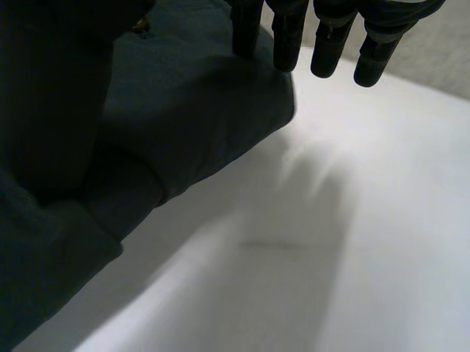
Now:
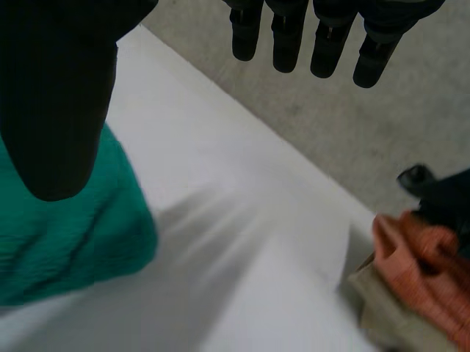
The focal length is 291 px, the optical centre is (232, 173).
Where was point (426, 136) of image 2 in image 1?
out of view
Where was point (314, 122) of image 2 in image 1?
[442, 38]
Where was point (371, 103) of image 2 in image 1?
out of view
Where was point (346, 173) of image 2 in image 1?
out of view
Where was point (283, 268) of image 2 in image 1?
out of view
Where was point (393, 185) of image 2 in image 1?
out of view
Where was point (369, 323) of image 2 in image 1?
out of view
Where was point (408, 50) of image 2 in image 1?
out of view
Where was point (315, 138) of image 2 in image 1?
[447, 60]
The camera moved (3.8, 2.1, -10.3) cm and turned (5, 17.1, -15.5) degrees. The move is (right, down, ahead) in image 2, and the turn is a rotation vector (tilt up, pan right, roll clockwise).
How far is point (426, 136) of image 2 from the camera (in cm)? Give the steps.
Match in image 1: out of view, so can't triangulate
Estimated depth ≈ 59.1 cm
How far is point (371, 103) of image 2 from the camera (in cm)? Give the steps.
Match in image 1: out of view, so can't triangulate
Estimated depth ≈ 61.7 cm
